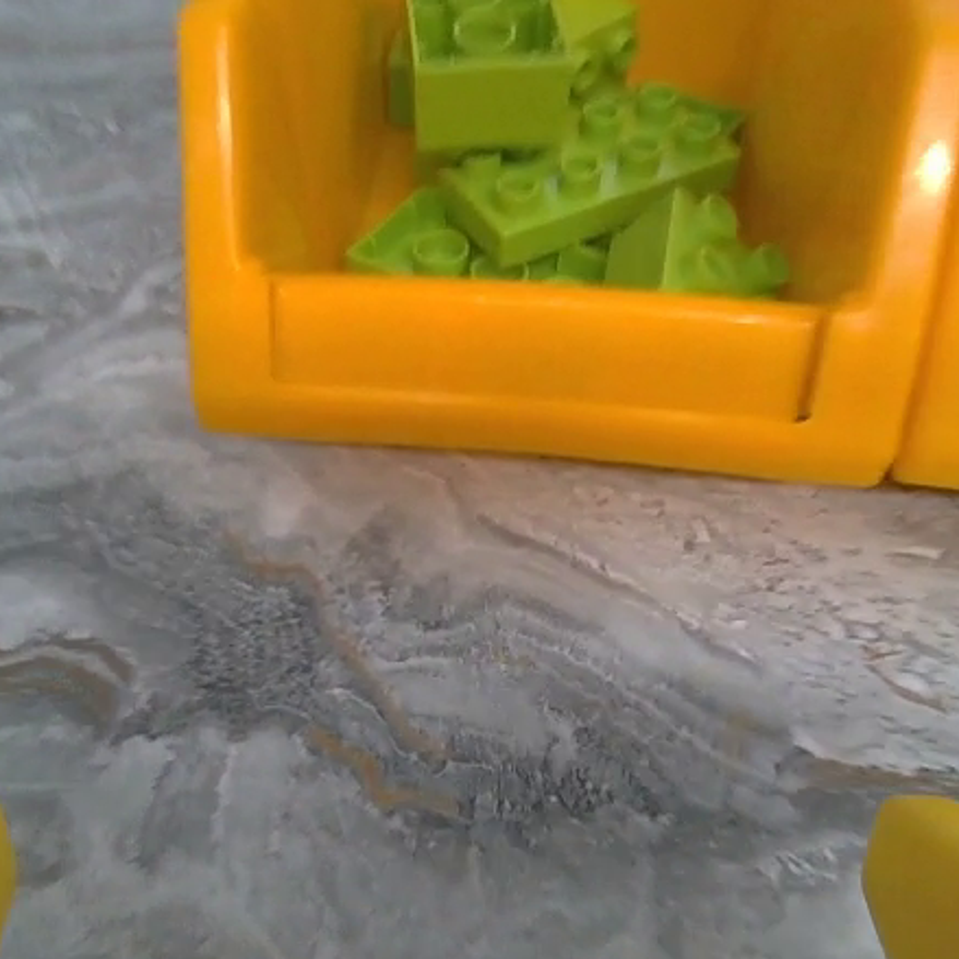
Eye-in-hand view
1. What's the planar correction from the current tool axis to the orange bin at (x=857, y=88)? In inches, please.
To center the orange bin at (x=857, y=88) on the tool axis, the gripper moves 2.8in to the right and 3.0in up.
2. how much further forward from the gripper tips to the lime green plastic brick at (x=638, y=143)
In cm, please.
14.5cm along the approach axis.
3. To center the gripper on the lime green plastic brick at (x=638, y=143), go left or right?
It's right for the lime green plastic brick at (x=638, y=143).
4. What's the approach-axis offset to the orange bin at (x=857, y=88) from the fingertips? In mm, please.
94mm or so.
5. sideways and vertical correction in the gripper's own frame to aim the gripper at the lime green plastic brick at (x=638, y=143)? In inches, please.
In the end effector's frame, pointing the fingers straight at the lime green plastic brick at (x=638, y=143) calls for a shift of 1.8in to the right and 2.6in up.
